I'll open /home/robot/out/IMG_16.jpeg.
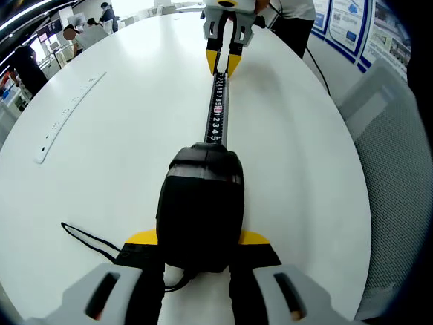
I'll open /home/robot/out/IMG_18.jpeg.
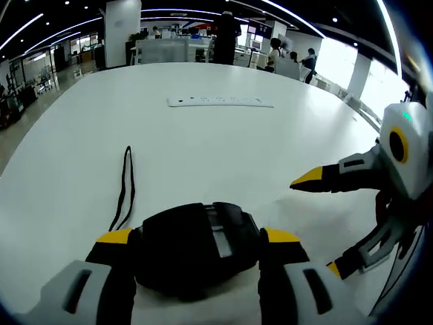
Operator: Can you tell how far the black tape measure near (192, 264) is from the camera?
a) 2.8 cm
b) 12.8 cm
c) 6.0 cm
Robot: c
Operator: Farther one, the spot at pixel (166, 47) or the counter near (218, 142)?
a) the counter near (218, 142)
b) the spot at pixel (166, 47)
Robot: b
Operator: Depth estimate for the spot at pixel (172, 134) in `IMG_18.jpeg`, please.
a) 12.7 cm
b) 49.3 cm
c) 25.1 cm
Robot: c
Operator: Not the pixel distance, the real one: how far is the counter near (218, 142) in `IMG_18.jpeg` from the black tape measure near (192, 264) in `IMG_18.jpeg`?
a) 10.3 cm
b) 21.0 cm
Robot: b
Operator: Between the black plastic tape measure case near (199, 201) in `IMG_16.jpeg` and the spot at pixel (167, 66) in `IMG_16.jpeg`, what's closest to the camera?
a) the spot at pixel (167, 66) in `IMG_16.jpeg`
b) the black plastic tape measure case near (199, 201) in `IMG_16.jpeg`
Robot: b
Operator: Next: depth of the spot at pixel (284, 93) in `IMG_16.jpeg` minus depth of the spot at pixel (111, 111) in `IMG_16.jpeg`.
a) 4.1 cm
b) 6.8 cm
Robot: a
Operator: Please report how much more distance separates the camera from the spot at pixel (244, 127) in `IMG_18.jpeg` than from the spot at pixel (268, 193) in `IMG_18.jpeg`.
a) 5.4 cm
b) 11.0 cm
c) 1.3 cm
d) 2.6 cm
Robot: b
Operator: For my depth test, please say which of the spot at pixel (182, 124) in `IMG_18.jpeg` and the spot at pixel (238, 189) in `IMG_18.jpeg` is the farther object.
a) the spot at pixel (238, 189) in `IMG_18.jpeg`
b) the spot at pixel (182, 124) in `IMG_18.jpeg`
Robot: b
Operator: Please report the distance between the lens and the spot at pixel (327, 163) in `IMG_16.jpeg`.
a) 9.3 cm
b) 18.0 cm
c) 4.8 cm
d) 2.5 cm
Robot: b
